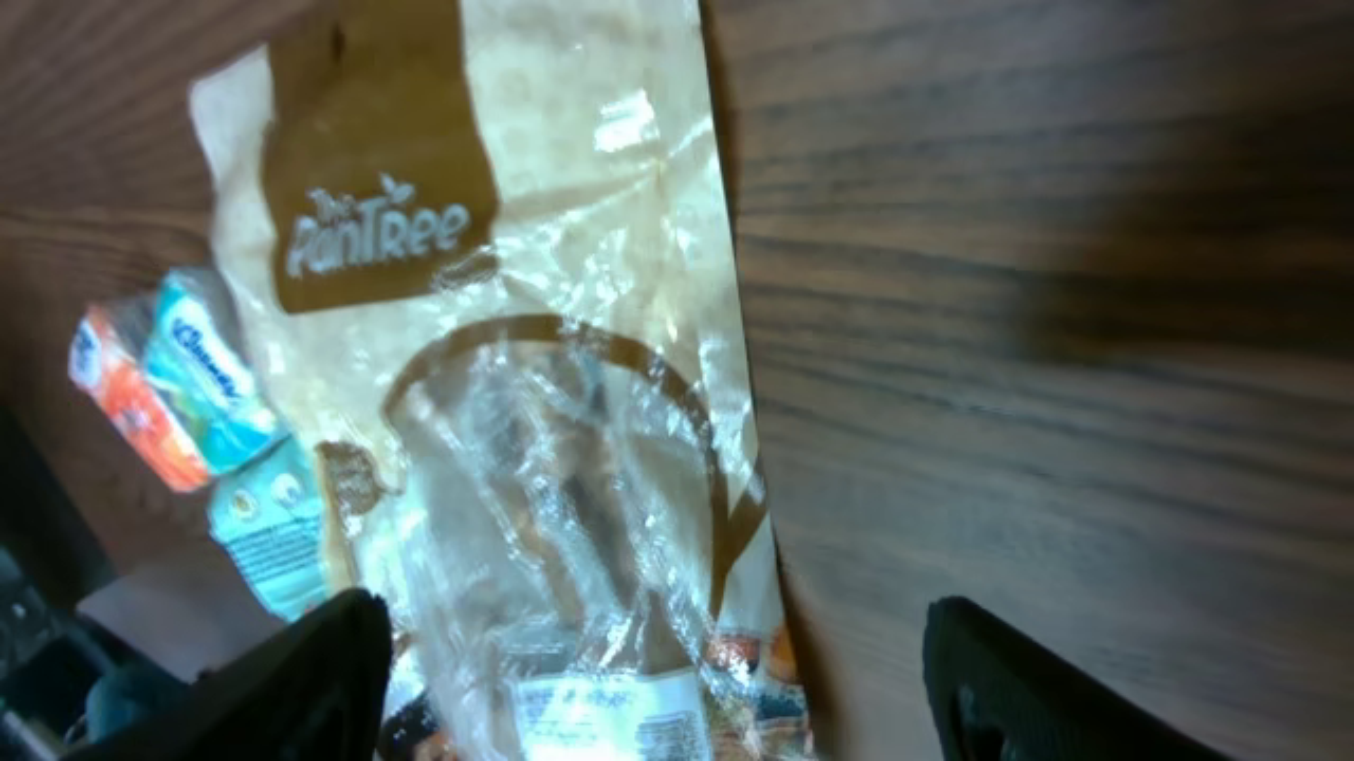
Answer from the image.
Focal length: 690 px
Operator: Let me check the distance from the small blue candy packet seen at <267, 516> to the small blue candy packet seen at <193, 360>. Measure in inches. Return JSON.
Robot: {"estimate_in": 2.4}
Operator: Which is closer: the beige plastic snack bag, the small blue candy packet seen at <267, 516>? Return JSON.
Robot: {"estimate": "beige plastic snack bag"}
